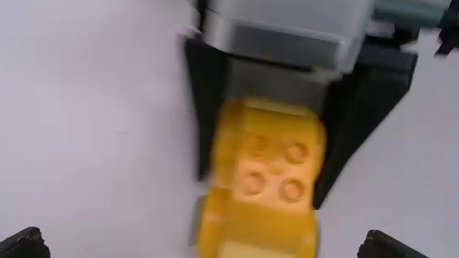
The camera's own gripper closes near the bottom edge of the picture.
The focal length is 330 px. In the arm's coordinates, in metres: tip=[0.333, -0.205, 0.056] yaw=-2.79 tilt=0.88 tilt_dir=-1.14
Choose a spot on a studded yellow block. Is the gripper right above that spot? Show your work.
Studded yellow block: at (256, 236)
Going straight down, the gripper lands at: (214, 257)
Gap right in the image ≈ 0.020 m
Gap up in the image ≈ 0.008 m
Image right, in the arm's axes = (cos(yaw), sin(yaw)) = (cos(-2.79), sin(-2.79)) = (-0.939, -0.344)
Image up, in the arm's axes = (-sin(yaw), cos(yaw)) = (0.344, -0.939)
Move = gap right × image right + gap up × image up = 0.020 × (-0.939, -0.344) + 0.008 × (0.344, -0.939) = (-0.016, -0.014) m
New position = tip + move = (0.333, -0.205) + (-0.016, -0.014) = (0.317, -0.219) m
Length of the move = √((-0.016)² + (-0.014)²) = 0.021 m
Lined up (within 0.02 m)? 0.021 ≥ 0.02, so no
